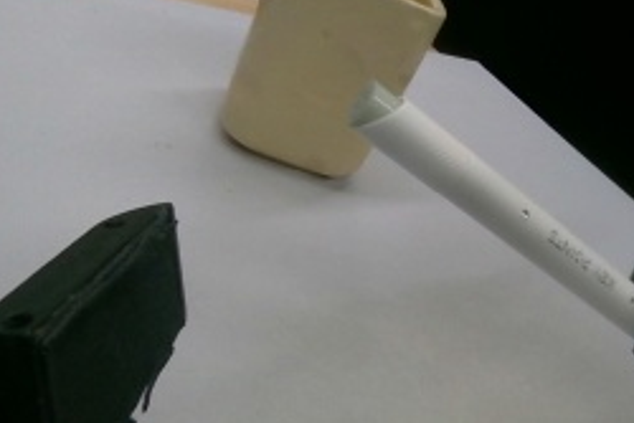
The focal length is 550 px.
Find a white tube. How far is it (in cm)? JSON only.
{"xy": [399, 130], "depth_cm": 12.2}
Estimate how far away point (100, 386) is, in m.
0.067
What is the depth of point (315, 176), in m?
0.311
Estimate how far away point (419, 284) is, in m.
0.278
